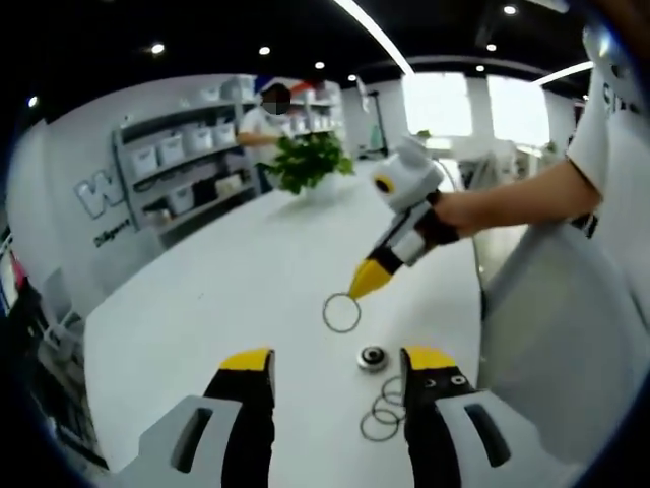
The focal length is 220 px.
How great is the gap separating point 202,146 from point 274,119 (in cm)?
89.5

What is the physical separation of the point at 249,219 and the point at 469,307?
90.8 cm

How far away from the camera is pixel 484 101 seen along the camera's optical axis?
9.871ft

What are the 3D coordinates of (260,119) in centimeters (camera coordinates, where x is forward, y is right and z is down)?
(138.5, -54.9, -100.1)

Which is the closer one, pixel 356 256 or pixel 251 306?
pixel 251 306

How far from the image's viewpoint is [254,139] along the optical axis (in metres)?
1.343

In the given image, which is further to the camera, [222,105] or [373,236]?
[222,105]

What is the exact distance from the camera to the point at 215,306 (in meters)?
0.427

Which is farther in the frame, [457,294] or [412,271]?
[412,271]

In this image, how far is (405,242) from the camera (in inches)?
8.24

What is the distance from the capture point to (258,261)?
573 mm

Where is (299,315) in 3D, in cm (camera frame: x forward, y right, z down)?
(37.1, -5.8, 11.8)

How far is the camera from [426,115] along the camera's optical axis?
390.5 cm

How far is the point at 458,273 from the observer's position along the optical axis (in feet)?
1.245

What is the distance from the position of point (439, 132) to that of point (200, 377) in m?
5.363

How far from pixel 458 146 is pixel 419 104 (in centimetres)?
131.8

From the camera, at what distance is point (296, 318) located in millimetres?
366

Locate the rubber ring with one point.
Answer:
[325,313]
